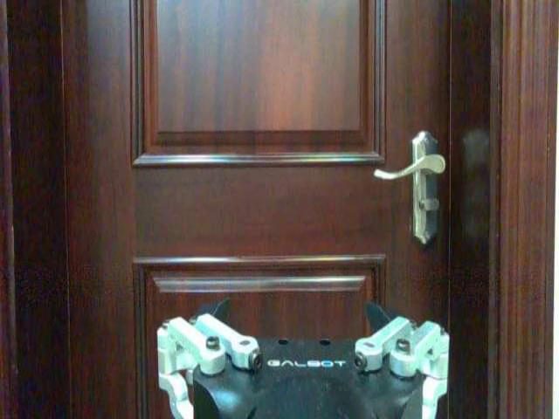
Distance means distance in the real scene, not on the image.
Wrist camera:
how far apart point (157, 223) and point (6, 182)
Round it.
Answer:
21 centimetres.
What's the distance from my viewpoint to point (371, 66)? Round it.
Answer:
52 centimetres.
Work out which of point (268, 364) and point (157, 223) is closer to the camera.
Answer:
Point (268, 364).
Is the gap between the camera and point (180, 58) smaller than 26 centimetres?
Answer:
No.
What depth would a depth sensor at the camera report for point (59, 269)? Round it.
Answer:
49 centimetres.
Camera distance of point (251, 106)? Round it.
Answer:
52 centimetres.
